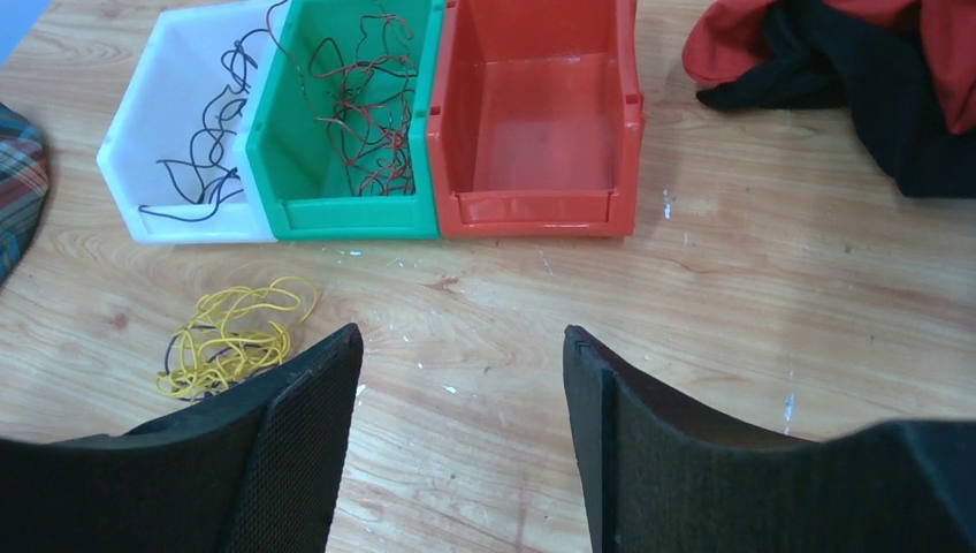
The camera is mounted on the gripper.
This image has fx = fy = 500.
If the white bin at (x=195, y=206) were picked up and set down at the red bin at (x=536, y=100), it would have traveled across the image to the right.
In this shot, the vertical image direction of the white bin at (x=195, y=206) with respect to the red bin at (x=536, y=100) is down.
